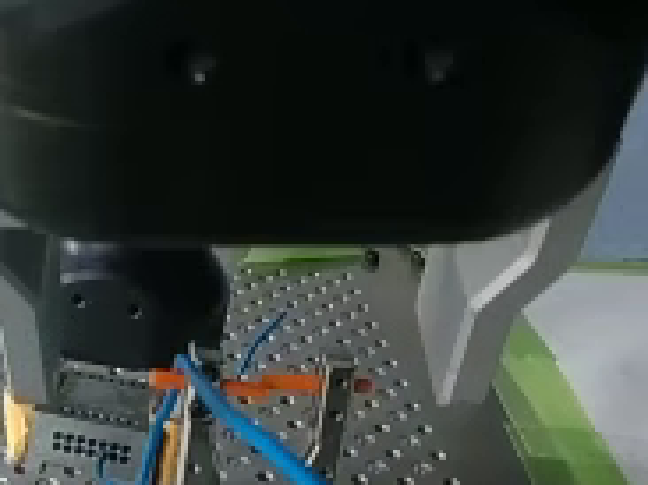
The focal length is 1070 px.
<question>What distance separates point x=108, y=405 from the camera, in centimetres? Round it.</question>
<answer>36</answer>
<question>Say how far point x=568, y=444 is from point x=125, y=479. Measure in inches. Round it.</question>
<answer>9</answer>
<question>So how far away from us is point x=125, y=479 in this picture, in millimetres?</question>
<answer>361</answer>
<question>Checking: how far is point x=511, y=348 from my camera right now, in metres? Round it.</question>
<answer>0.58</answer>
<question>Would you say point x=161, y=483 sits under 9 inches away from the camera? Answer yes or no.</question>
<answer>no</answer>
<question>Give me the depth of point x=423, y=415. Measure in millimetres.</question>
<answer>508</answer>
